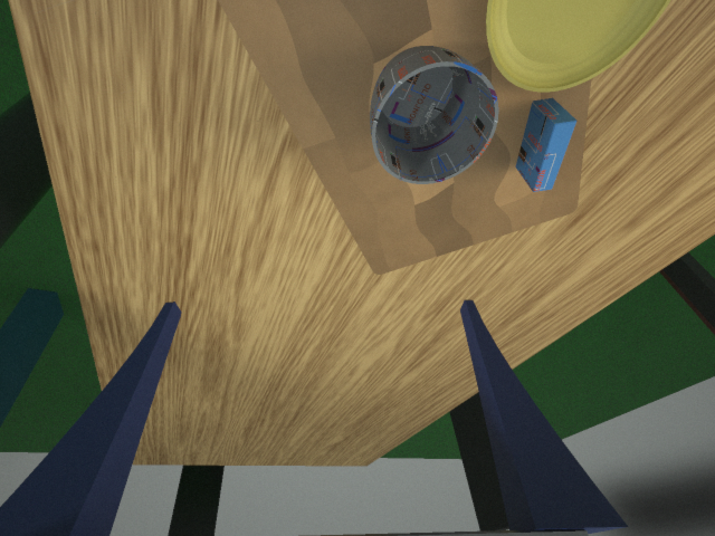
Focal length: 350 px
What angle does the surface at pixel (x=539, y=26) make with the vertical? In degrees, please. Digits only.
90
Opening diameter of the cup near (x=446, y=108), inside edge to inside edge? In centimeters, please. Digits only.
8
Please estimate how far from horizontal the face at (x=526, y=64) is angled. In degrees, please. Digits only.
22
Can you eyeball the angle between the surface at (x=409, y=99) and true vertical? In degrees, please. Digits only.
90
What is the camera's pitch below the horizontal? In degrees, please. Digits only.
42
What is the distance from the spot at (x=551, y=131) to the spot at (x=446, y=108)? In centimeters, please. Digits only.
9
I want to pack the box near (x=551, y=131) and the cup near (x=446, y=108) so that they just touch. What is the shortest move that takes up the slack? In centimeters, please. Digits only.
7
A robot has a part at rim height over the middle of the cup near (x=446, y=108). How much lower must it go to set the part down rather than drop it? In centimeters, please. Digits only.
7
